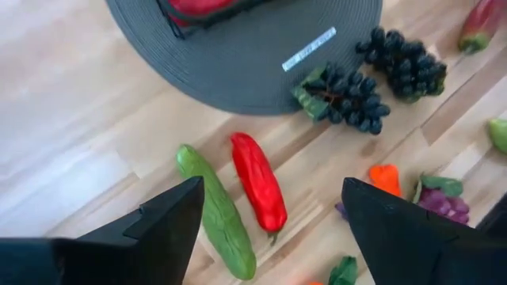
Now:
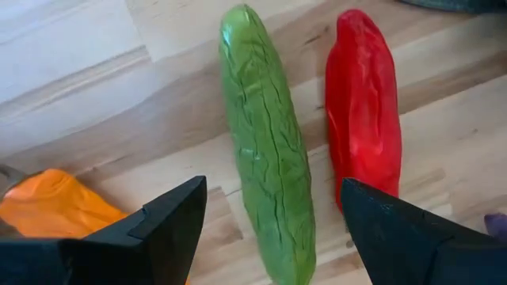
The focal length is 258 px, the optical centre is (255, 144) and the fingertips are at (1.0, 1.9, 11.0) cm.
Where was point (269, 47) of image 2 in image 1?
[201, 160]
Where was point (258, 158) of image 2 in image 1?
[210, 214]
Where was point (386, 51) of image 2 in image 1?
[256, 145]
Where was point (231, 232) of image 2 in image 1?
[207, 260]
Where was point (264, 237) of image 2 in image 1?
[224, 254]
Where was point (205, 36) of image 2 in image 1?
[166, 158]
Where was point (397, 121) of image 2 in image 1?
[272, 175]
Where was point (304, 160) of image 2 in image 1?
[233, 207]
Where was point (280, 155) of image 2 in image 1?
[221, 209]
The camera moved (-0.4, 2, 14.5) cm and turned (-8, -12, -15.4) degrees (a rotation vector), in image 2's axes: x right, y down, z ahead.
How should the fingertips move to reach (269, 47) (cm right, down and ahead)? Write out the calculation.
In image 1: (201, 160)
Lens distortion: small
Corrected for the turn = (201, 160) rotated by (8, 12, 15.4) degrees = (258, 117)
Parallax in y = 117 - 47 = 70 px
Pixels from centre = 117 - 144 = -27 px
Depth = (focal length * move down - pixels from centre * move ahead) / parallax = (258 * 2 - (-27) * 14.5) / 70 = (516 - (-391.5)) / 70 = 907.5 / 70 = 13.0 cm
Right of the camera = (x - centre x) * depth / focal length = (269 - 255) * 13.0 / 258 = 0.7 cm
Down from the camera = (y - centre y) * depth / focal length = (47 - 144) * 13.0 / 258 = -4.9 cm
Offset = (right, down, depth) - fingertips = (0.7, -4.9, 13.0) - (1.0, 1.9, 11.0) = (-0.3, -6.8, 2.0) cm
Would closing now pinch that exact spot? no
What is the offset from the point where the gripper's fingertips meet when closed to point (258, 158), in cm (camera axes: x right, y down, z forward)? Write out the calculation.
In image 1: (210, 214)
Lens distortion: small
Corrected for the turn = (210, 214) rotated by (8, 12, 15.4) degrees = (253, 169)
Parallax in y = 169 - 158 = 11 px
Pixels from centre = 169 - 144 = 25 px
Depth = (focal length * move down - pixels from centre * move ahead) / parallax = (258 * 2 - 25 * 14.5) / 11 = (516 - 362.5) / 11 = 153.5 / 11 = 14.0 cm
Right of the camera = (x - centre x) * depth / focal length = (258 - 255) * 14.0 / 258 = 0.2 cm
Down from the camera = (y - centre y) * depth / focal length = (158 - 144) * 14.0 / 258 = 0.8 cm
Offset = (right, down, depth) - fingertips = (0.2, 0.8, 14.0) - (1.0, 1.9, 11.0) = (-0.8, -1.1, 3.0) cm
Would closing now pinch that exact spot? no
